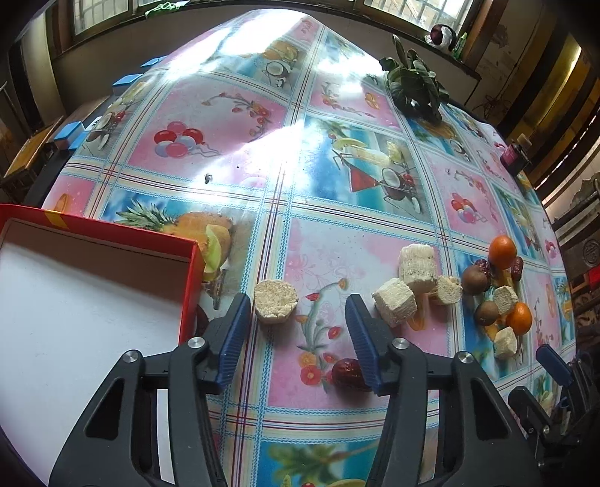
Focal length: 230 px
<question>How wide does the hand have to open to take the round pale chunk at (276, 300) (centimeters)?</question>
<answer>2.3cm.</answer>
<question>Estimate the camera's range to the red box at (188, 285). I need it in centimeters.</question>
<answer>9.6cm.</answer>
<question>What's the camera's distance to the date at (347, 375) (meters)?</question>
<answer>0.105m.</answer>
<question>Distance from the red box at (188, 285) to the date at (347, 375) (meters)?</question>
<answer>0.091m.</answer>
